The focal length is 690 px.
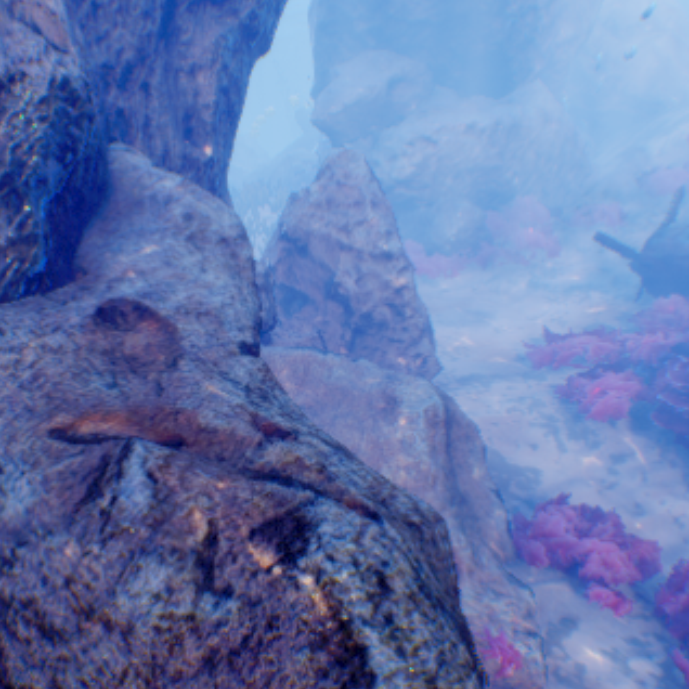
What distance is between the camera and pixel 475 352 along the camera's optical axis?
14.0 m

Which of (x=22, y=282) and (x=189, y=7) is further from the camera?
(x=189, y=7)

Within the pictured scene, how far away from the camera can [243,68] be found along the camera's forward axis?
9.24 metres

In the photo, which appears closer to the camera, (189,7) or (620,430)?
(189,7)

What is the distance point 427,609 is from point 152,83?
6835mm

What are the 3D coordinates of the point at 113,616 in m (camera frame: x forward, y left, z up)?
(2.51, 0.88, -1.04)

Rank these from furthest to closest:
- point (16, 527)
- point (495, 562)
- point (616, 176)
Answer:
point (616, 176) > point (495, 562) > point (16, 527)

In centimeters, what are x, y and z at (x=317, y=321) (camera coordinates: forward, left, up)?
(1119, 48, 33)

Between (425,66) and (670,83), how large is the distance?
11.7 metres

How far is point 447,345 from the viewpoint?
14.3 metres

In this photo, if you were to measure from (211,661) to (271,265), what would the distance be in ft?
31.3

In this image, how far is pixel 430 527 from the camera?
347 cm

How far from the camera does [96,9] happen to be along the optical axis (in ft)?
22.5

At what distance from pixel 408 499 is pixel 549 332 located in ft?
35.8

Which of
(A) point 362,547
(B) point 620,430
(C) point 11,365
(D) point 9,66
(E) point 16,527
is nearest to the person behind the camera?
(A) point 362,547

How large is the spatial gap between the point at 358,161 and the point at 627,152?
1615 cm

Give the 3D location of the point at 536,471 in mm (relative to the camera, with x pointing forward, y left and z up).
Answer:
(10257, -2738, -1873)

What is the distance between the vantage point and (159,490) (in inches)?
113

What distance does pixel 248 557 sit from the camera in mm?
2612

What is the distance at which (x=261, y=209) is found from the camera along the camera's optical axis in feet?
83.7

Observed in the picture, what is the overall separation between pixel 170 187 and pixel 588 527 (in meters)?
6.26

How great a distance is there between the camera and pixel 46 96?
4654 mm

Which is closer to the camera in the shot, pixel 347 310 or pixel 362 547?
pixel 362 547
